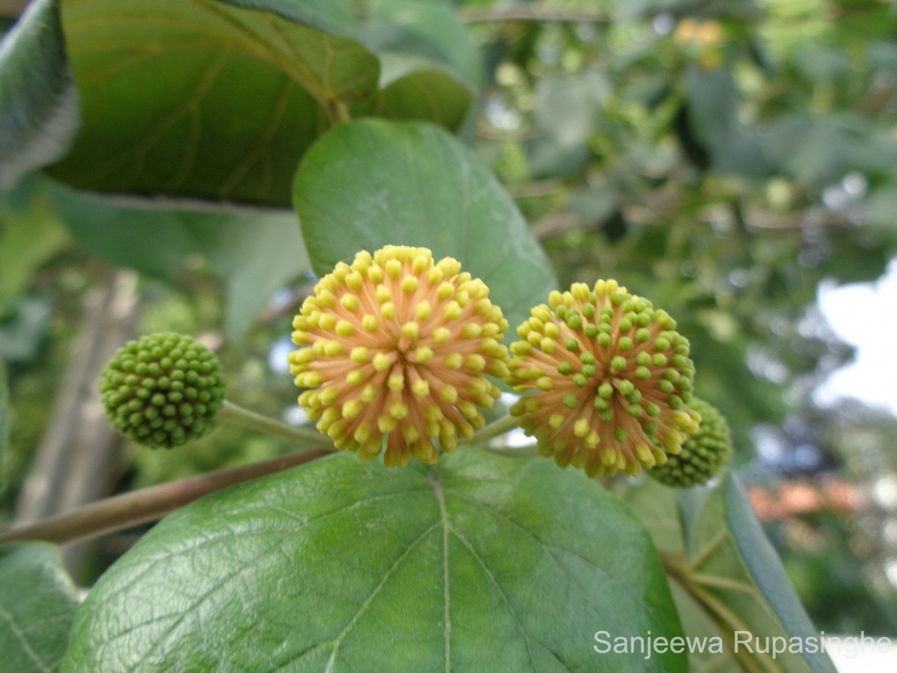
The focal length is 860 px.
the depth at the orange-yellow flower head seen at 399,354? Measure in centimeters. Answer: 8.2 centimeters
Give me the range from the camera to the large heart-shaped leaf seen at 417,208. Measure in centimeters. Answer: 11.1 centimeters
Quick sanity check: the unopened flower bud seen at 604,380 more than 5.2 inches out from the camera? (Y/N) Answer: N
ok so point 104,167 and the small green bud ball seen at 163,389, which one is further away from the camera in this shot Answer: point 104,167
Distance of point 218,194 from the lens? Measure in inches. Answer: 6.0 inches
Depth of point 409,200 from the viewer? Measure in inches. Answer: 4.4 inches
